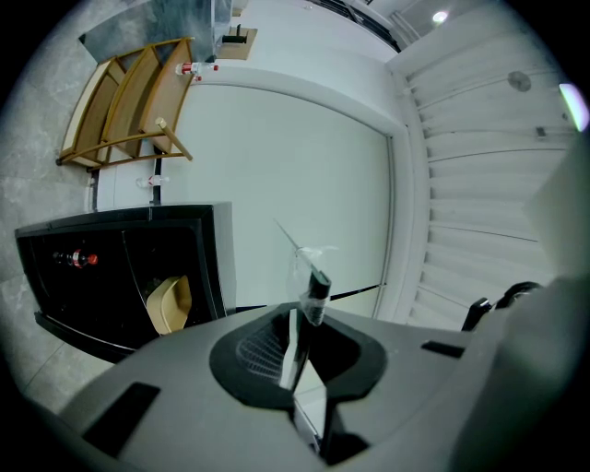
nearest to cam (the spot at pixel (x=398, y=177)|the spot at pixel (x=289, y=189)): spot at pixel (x=289, y=189)
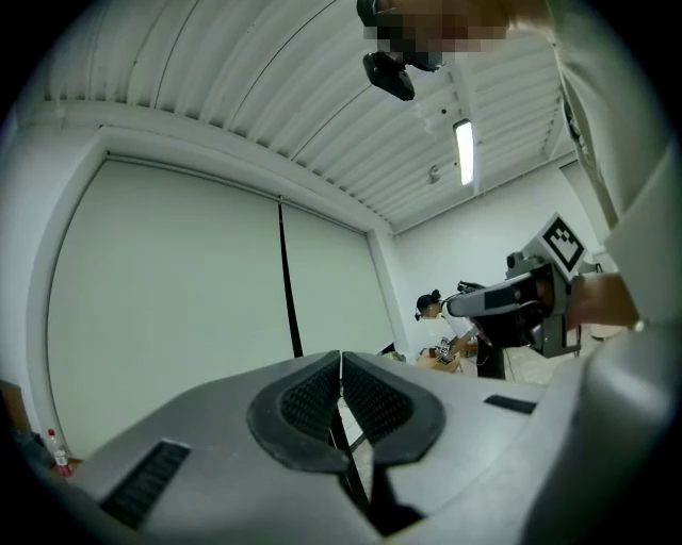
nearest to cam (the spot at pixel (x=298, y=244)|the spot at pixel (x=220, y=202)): spot at pixel (x=220, y=202)
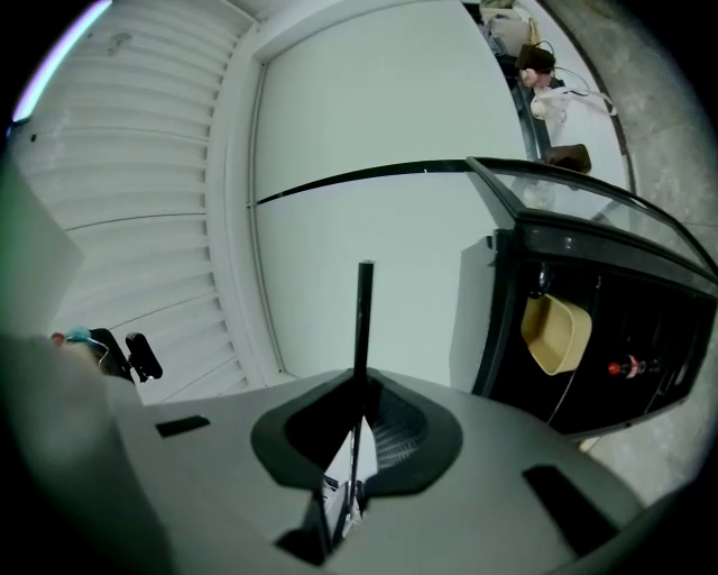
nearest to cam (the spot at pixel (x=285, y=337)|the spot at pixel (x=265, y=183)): spot at pixel (x=265, y=183)
